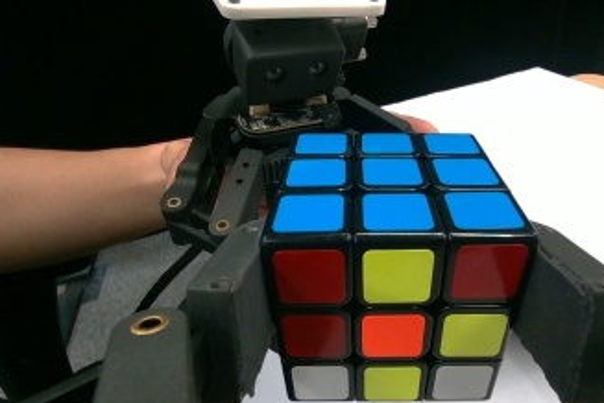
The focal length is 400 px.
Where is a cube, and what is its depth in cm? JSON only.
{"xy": [392, 268], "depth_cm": 7.3}
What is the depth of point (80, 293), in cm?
132.2
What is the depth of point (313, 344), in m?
0.086
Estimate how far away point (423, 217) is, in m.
0.074
